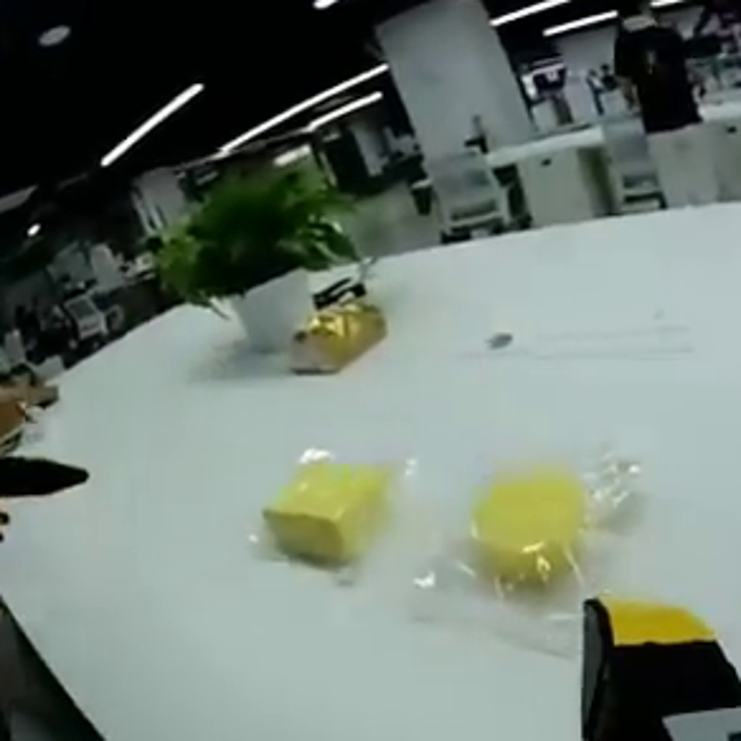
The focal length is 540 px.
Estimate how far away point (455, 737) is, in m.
0.220
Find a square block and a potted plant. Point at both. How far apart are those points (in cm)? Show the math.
Square block: at (328, 508), depth ≈ 39.4 cm
Potted plant: at (252, 242), depth ≈ 88.4 cm
Offset across the image ≈ 33.8 cm
Depth offset = 88.4 - 39.4 = 49.0 cm
Straight-line distance = √(offset across the image² + depth offset²) = √(33.8² + 49.0²) = 59.5 cm
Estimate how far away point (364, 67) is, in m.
5.181
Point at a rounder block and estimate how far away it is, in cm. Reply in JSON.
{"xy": [529, 524], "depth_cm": 29.7}
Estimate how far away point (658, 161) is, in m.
2.146
